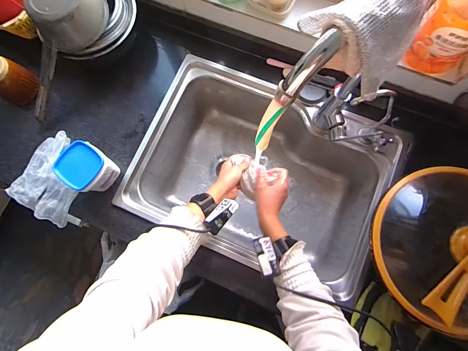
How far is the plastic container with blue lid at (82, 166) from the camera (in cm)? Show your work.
Opposite edges: (62, 151), (108, 188)
Actual size ≈ 14.1 cm
Size in the image = √((108 − 62)² + (188 − 151)²) = 59 px
Focal length ≈ 260 px
Depth = focal length × actual size ÷ size in the image = 260 × 14.1 ÷ 59 = 62.1 cm
